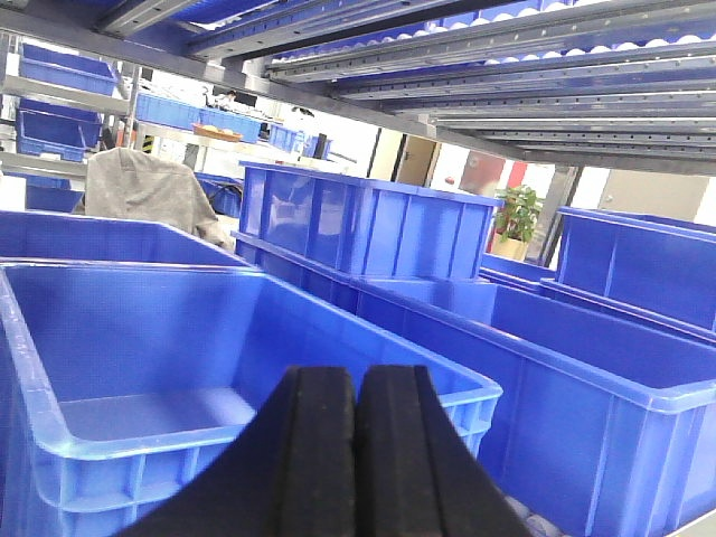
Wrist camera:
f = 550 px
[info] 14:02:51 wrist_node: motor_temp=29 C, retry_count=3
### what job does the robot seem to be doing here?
it might be picking from or placing into the bins, but nothing is in its grip so it's hard to say.

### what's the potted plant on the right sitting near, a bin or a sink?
a blue bin

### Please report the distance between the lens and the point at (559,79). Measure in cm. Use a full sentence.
From where the picture was taken, the point at (559,79) is about 82.8 cm away.

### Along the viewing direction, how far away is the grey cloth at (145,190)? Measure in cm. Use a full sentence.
The depth of the grey cloth at (145,190) is 201.9 cm.

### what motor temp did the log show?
the log showed a motor temp of 29 c.

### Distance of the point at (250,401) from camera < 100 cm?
yes

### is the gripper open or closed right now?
it looks closed, with the two dark fingers right up against each other.

